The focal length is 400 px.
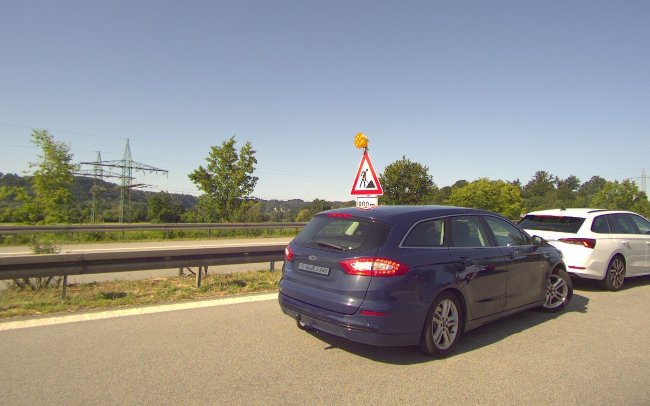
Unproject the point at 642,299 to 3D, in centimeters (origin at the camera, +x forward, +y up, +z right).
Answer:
(684, -150, 514)

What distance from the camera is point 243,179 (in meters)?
28.6

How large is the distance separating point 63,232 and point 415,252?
2139cm

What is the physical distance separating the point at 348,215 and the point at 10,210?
2199 cm

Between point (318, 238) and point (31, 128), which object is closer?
point (318, 238)

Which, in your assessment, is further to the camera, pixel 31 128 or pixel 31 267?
pixel 31 128

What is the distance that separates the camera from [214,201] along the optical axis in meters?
26.1

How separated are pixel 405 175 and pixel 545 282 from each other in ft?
118

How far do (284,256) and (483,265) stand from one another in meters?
2.23

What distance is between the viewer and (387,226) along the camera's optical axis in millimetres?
3956

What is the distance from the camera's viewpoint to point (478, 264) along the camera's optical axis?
4533mm

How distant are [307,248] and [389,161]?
3911 centimetres

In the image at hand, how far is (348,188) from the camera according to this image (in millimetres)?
9957

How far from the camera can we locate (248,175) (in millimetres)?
27758

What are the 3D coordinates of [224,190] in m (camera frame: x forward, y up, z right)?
(26.55, 0.83, -6.70)

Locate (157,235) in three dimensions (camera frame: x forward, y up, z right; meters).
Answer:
(20.73, -1.65, -8.81)

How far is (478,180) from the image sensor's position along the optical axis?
45987 mm

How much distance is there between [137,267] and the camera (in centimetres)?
593

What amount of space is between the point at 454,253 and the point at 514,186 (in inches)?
1753

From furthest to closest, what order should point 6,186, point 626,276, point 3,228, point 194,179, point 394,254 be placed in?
point 194,179 > point 6,186 > point 3,228 > point 626,276 > point 394,254

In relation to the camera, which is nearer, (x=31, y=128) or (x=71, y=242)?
(x=71, y=242)

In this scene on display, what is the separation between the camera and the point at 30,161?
62.7ft

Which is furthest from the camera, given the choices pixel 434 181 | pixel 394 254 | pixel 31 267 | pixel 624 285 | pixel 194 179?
pixel 434 181
